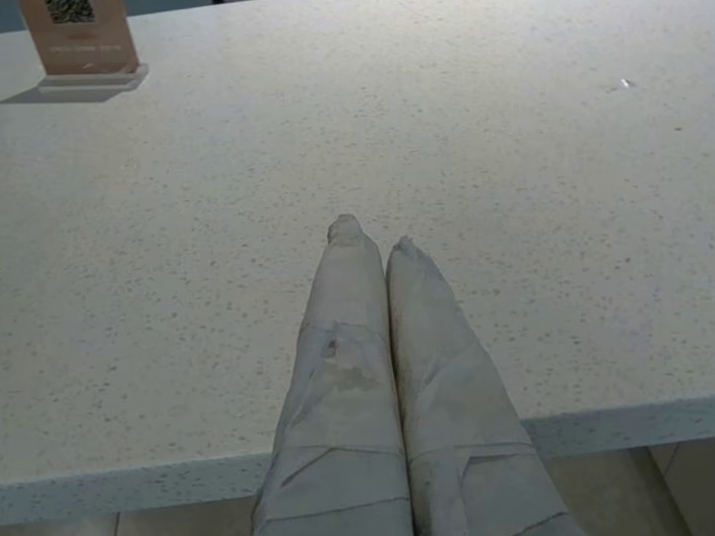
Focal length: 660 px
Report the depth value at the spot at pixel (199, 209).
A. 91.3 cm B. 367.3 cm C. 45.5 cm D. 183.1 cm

C. 45.5 cm

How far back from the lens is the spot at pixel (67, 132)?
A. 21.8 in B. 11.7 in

A. 21.8 in

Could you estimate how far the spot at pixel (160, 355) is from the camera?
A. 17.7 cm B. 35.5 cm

B. 35.5 cm

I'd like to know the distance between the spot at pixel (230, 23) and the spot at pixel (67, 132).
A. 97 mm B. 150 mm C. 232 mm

C. 232 mm

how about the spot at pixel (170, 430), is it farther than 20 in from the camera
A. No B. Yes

A. No

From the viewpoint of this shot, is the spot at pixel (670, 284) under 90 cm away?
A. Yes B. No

A. Yes

